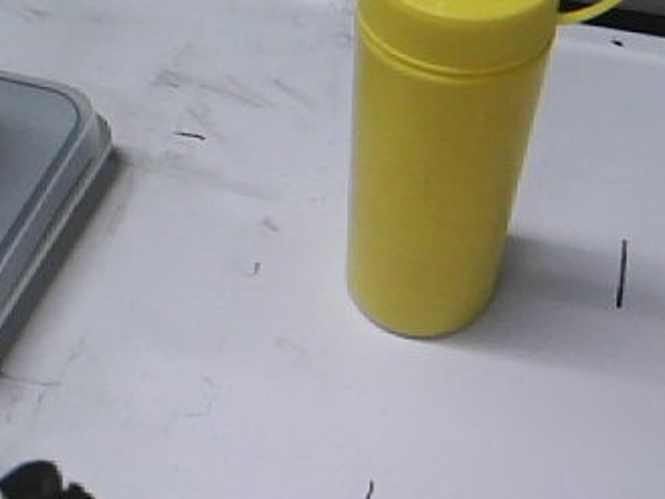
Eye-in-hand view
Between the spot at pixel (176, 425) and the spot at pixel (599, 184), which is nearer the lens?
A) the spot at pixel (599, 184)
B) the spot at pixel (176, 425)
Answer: B
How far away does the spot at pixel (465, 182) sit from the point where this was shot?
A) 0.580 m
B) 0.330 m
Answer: B
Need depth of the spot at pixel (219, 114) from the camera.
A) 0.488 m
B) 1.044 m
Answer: A
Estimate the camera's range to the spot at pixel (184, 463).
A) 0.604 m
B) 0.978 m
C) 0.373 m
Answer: C
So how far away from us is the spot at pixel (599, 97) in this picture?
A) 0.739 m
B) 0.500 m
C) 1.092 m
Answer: B
